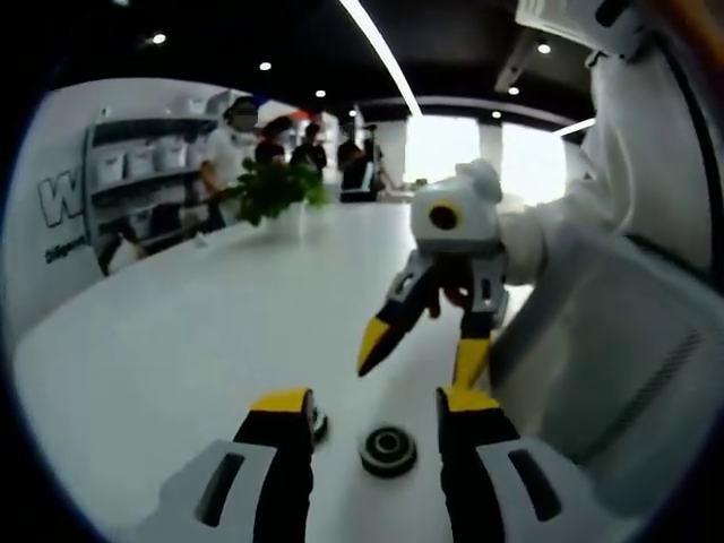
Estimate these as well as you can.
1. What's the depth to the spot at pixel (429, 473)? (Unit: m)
0.133 m
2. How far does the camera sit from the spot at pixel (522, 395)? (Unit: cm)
19.0 cm
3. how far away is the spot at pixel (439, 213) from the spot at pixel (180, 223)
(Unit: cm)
242.7 cm
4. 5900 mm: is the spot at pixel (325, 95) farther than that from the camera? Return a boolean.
false
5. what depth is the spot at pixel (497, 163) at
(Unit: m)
4.136 m
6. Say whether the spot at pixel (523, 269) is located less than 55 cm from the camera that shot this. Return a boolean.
true
